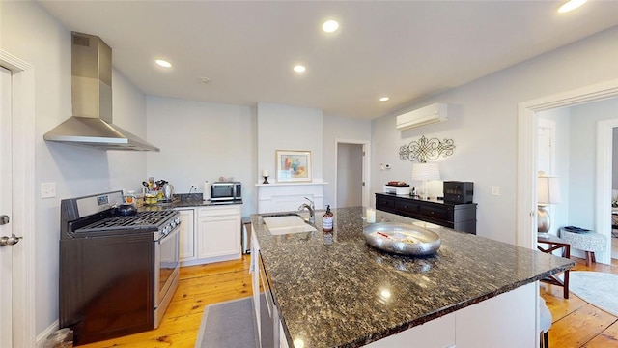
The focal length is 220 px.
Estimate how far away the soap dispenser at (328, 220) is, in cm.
158.7
